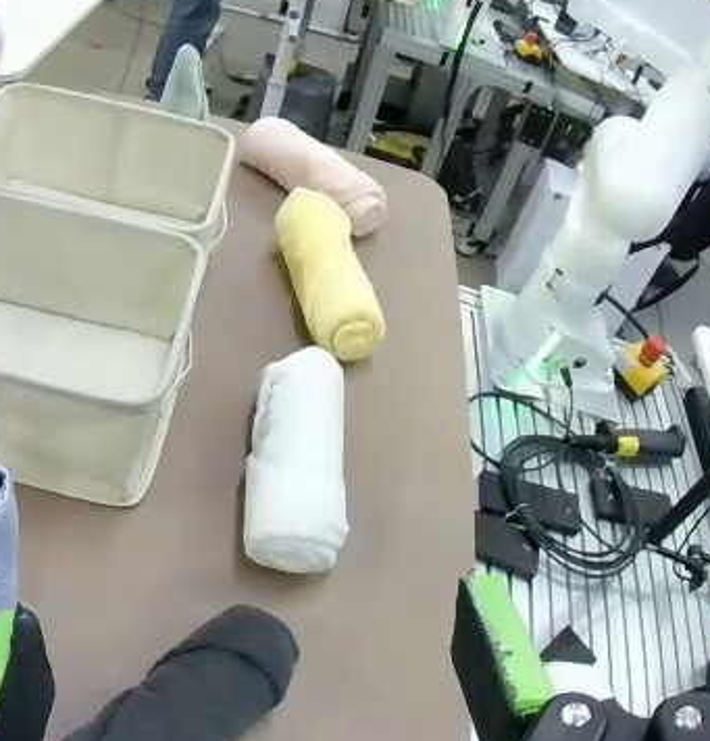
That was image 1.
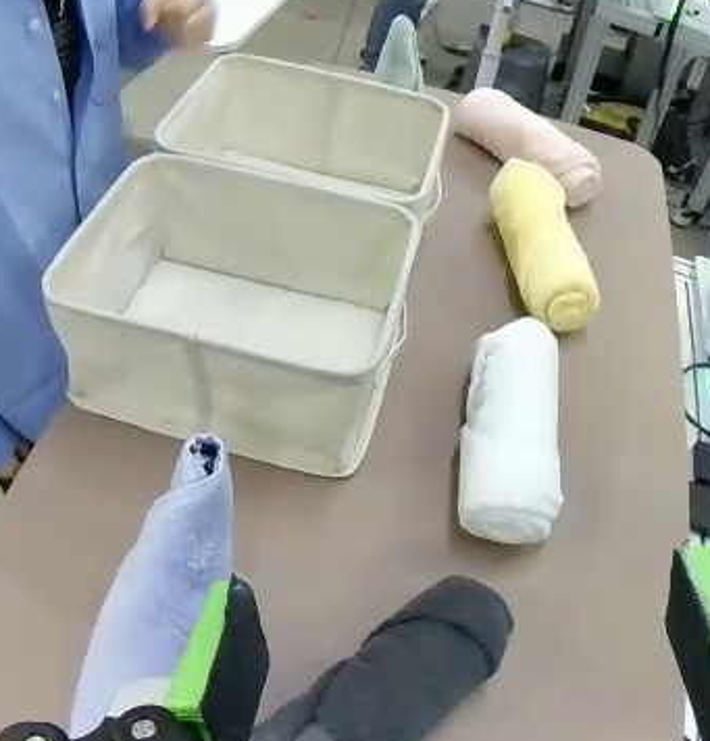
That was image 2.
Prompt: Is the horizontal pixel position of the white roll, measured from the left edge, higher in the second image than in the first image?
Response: Yes

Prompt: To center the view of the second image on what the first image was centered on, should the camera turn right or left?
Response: Right

